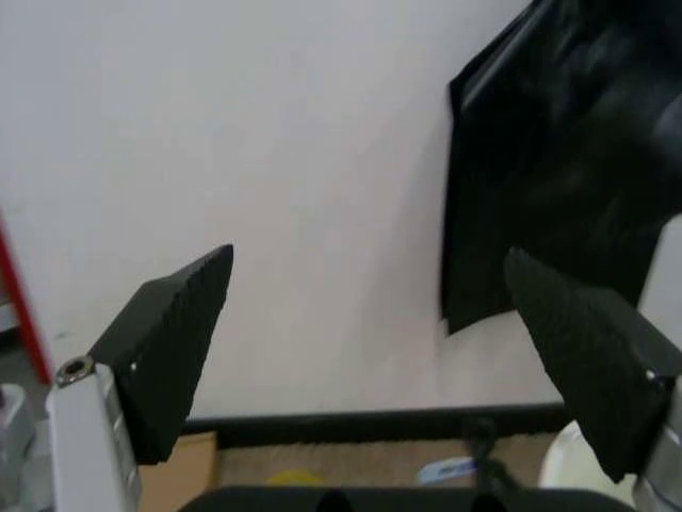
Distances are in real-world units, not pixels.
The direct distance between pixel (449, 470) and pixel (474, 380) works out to 12.5 cm.
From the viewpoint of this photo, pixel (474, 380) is 61.1 cm away.
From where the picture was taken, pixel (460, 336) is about 57.8 cm away.
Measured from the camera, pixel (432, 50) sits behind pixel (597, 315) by 35.3 cm.
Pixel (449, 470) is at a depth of 59.5 cm.
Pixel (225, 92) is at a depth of 43.6 cm.
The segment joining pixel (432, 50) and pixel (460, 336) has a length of 33.8 cm.
